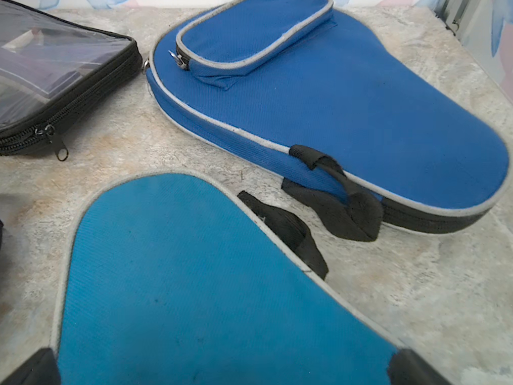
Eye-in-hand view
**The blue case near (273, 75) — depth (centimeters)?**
27.9 centimeters.

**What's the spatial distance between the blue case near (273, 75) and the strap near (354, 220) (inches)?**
5.1 inches.

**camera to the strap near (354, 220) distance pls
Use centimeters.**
21.2 centimeters.

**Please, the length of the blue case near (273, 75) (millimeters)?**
270 millimeters.

